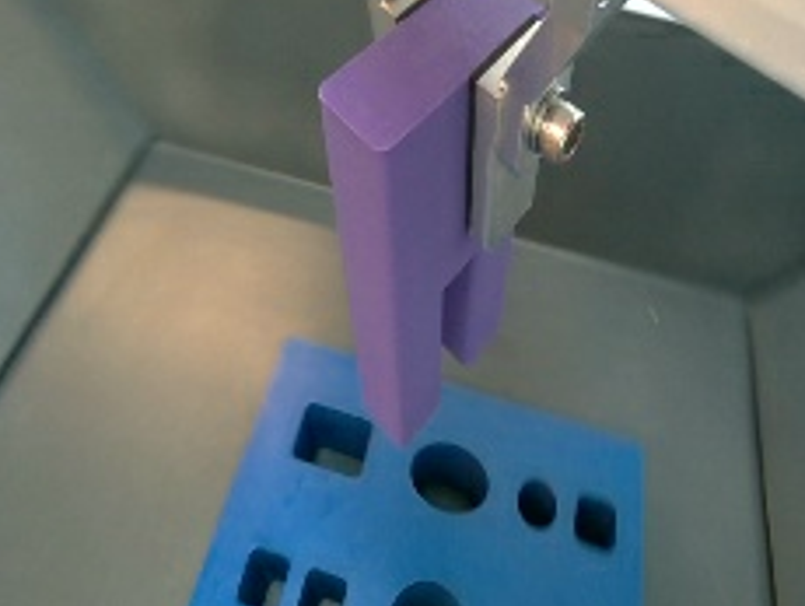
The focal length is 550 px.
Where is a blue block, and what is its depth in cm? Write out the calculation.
Position in the image: (519, 530)
Endpoints: (215, 541), (638, 541)
Apparent span = 638 - 215 = 423 px
Real span ≈ 23.1 cm
Distance = focal length * real span / apparent span = 550 * 23.1 / 423 = 30.0 cm
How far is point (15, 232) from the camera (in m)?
0.412
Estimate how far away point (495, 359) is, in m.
0.408
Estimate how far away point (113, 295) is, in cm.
42.5
